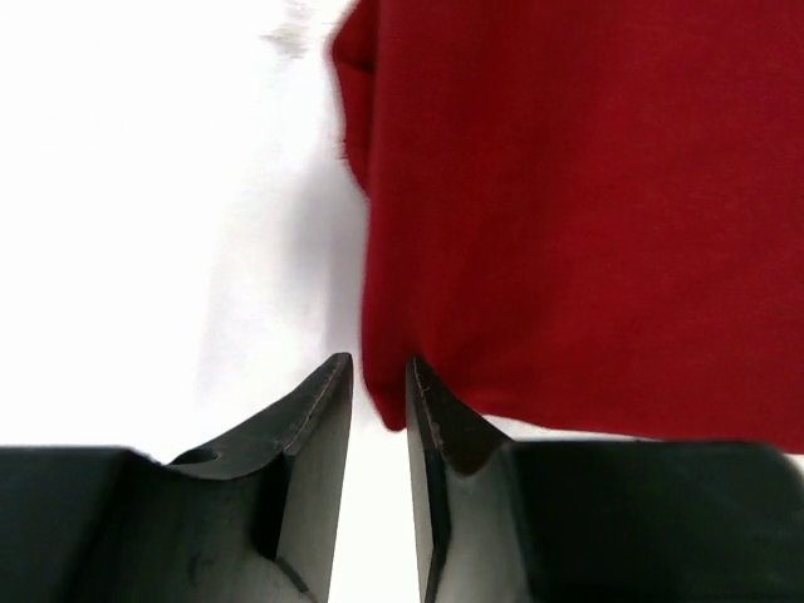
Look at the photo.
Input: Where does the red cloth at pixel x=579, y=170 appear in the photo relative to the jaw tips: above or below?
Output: above
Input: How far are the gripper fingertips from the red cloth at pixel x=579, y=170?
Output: 0.082 m
